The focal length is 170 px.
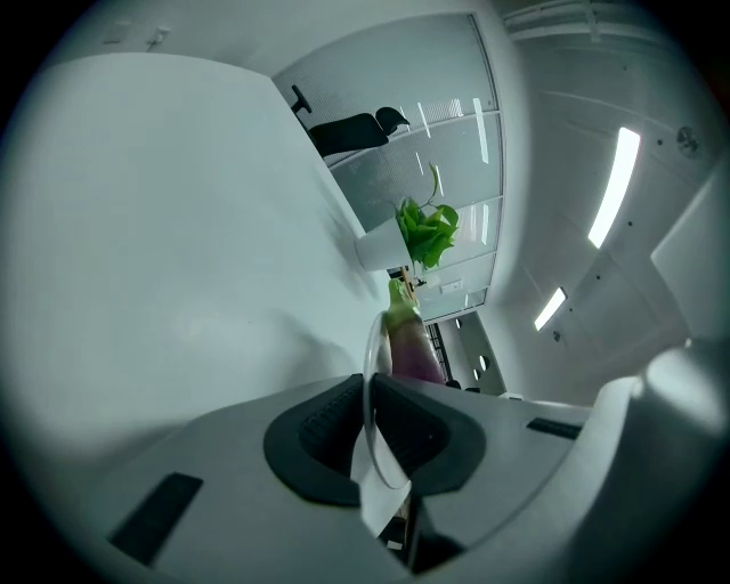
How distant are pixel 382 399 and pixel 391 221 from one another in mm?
305

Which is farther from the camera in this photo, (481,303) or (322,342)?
(481,303)

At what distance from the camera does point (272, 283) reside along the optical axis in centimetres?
12.0

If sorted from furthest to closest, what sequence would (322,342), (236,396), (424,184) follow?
(424,184) > (322,342) > (236,396)

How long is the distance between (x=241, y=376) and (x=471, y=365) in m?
5.304

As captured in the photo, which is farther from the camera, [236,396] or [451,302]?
[451,302]

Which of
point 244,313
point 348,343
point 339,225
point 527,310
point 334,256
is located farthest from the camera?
point 527,310

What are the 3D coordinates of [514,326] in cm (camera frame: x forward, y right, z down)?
(338.3, 356.1, 87.3)

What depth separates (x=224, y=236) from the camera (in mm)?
89

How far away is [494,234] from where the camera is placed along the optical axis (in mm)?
2312

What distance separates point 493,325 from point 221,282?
4780 mm

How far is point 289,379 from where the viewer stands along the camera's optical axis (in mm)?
105

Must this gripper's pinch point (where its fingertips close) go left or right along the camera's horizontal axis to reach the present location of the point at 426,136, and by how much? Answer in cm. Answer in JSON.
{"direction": "right", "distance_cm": 58.4}

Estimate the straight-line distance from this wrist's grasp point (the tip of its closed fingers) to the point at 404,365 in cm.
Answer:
2.5

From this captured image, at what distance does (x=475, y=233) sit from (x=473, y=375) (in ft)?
12.254

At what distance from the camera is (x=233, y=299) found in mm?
87

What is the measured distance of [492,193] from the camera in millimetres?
1796

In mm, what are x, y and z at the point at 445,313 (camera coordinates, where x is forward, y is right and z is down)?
(4064, 1937, 558)

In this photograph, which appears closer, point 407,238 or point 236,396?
point 236,396

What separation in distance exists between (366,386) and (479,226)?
287.4 centimetres

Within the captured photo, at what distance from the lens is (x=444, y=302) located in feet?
12.174

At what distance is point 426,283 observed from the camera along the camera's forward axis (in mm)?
2153

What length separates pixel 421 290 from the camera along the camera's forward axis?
3.314 metres

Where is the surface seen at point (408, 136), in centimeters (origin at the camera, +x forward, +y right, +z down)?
(136.1, 41.3, -155.0)

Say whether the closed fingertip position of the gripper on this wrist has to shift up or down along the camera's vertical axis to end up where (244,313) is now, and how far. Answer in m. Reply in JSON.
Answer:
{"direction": "up", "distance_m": 0.040}

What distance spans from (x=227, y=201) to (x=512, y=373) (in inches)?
187.63

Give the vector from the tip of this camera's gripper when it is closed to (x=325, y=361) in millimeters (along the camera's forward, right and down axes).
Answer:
(40, -46, 11)
